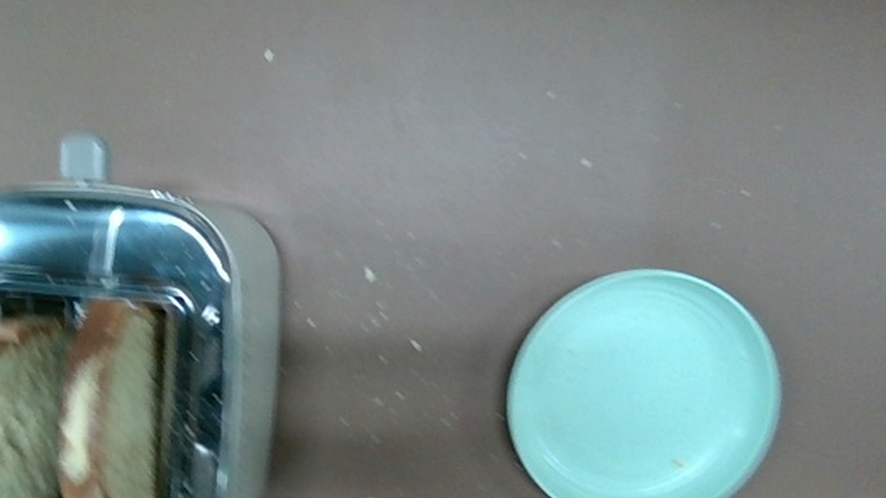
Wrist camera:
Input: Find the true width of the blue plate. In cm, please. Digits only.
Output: 19.9
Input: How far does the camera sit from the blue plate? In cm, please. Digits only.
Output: 50.8
